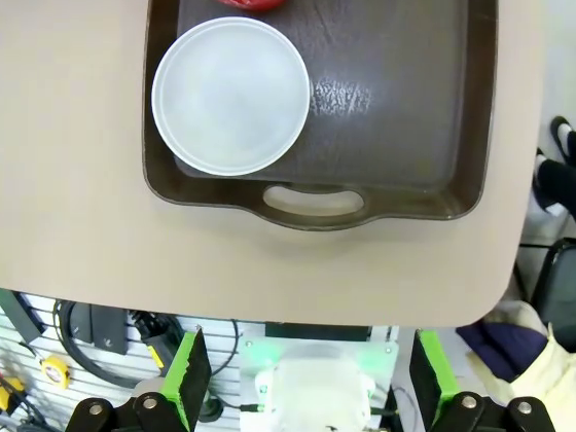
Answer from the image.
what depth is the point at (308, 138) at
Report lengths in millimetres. 306 millimetres.
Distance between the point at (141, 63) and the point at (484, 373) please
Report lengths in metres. 1.208 metres.
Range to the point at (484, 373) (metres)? 0.996 metres.
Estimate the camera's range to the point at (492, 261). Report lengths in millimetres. 336 millimetres.
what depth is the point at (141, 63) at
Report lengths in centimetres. 29.5 centimetres.
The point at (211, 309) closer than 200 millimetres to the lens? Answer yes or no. No.
